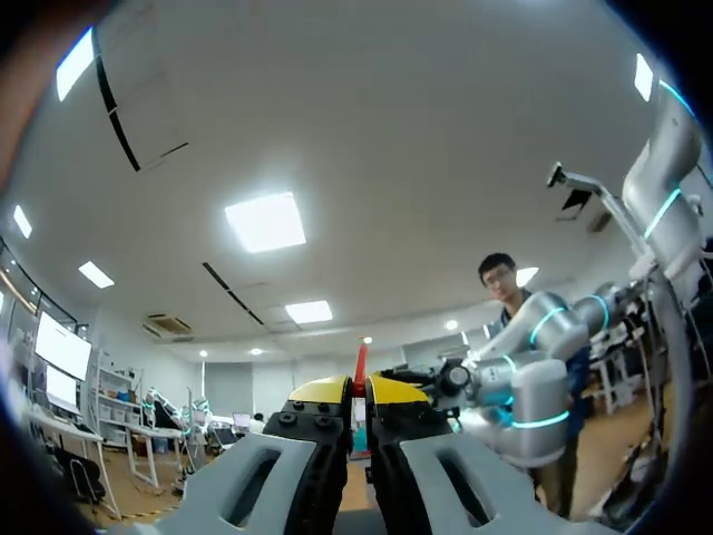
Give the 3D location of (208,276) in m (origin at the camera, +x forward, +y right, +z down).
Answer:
(2.299, -1.752, 0.014)

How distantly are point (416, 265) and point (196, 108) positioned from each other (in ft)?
8.922

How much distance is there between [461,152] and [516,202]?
3.446 feet

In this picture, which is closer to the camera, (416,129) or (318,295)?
(416,129)

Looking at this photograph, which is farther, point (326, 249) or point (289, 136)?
point (326, 249)

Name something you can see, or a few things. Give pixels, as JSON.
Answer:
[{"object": "red tape", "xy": [361, 363]}]

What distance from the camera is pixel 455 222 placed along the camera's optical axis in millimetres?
2260

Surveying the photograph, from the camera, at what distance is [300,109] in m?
1.144

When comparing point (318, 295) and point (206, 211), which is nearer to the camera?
point (206, 211)

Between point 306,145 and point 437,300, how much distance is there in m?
3.230

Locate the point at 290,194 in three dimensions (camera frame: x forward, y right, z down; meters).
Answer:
(1.654, -0.542, -0.614)

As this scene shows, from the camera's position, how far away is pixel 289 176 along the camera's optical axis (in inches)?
61.03

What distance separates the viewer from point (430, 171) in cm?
169.8

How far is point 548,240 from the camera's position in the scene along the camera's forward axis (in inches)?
111.52

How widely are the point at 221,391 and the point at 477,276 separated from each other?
650.2 centimetres

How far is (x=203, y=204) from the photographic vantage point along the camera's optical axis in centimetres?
153.7

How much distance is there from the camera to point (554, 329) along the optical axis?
0.409 metres

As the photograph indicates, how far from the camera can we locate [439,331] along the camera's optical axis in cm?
499.3
